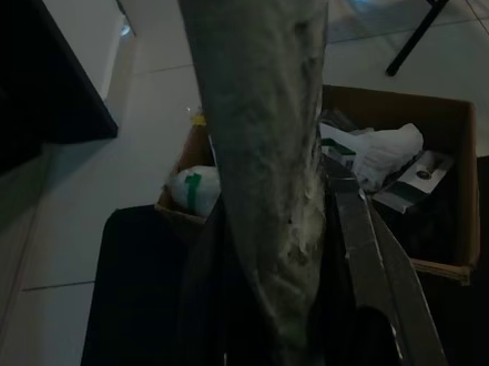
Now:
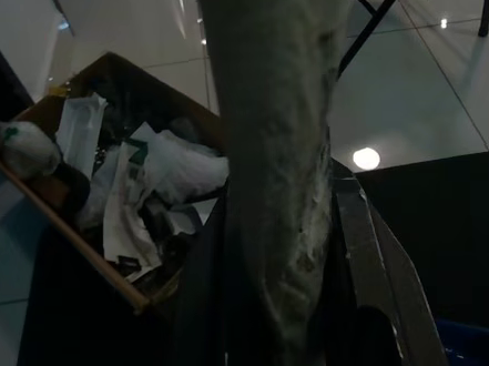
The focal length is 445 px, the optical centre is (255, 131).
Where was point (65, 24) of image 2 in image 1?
[128, 26]
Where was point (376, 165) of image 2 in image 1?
hidden
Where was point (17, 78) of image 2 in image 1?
[84, 74]
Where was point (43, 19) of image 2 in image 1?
[108, 21]
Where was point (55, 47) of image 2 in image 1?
[119, 46]
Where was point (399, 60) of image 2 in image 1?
[461, 52]
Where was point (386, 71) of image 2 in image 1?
[447, 64]
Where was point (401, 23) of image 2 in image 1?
[463, 15]
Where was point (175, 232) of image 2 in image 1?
hidden
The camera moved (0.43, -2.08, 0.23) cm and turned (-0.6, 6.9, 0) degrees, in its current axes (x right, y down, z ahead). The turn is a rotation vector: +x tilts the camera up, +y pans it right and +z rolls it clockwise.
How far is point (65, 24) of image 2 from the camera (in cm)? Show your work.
In image 1: (128, 26)
Lens distortion: small
Without the rotation = (128, 26) rotated by (0.6, -6.9, 0) degrees = (67, 16)
Disparity in y = 16 - 24 = -8 px, too small to triangulate
Depth by eye ≈ 102.8 cm
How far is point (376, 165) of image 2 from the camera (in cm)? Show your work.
In image 1: hidden, so can't triangulate
Depth by eye ≈ 80.6 cm
